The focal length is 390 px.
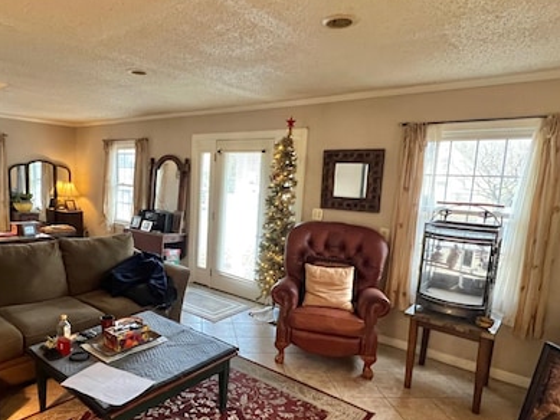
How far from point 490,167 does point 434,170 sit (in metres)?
0.38

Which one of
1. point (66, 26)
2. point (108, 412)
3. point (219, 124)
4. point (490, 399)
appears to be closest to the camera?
point (108, 412)

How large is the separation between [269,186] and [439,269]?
176cm

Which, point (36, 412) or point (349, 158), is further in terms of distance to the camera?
point (349, 158)

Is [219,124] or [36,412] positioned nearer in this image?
[36,412]

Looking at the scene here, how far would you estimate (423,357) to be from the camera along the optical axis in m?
3.35

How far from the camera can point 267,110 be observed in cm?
431

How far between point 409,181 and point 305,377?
1.82m

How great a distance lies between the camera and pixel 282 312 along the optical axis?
3075mm

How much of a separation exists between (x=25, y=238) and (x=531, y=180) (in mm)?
5127

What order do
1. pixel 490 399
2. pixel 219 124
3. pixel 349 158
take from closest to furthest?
1. pixel 490 399
2. pixel 349 158
3. pixel 219 124

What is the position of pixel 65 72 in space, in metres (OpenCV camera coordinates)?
(-1.77, -1.13, 2.99)

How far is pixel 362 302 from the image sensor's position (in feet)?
10.0

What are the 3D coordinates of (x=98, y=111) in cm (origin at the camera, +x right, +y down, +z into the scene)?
(-248, -134, 499)

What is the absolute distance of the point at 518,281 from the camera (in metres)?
3.18

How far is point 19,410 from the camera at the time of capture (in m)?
2.04

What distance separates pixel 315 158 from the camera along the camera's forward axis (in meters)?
4.05

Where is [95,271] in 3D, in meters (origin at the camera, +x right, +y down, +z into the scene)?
(-1.62, 0.54, 3.13)

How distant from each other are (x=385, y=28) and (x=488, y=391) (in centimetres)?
261

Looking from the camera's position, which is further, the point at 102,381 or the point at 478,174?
the point at 478,174

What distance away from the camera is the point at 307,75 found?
3.14 meters

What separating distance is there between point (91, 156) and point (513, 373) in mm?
6129

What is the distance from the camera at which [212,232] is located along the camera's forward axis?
15.7ft
